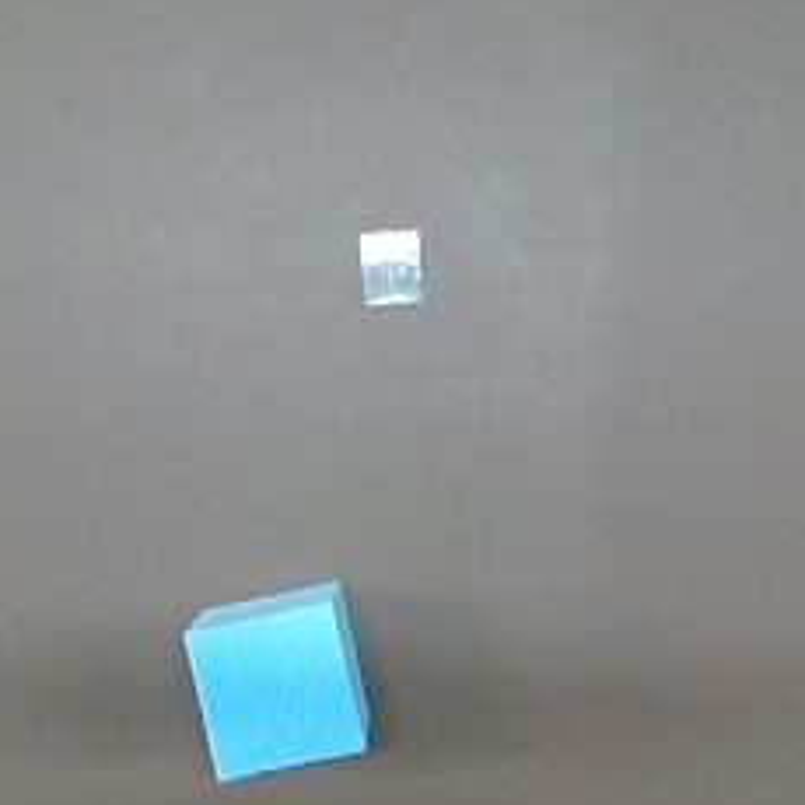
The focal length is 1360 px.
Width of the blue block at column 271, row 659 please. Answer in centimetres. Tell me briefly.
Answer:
In reality, the blue block at column 271, row 659 is 6.2 cm wide.
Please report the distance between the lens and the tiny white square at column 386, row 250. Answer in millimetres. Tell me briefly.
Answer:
The camera is separated from the tiny white square at column 386, row 250 by 556 mm.
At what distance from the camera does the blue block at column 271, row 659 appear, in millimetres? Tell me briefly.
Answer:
The z-distance from the camera to the blue block at column 271, row 659 is 524 mm.
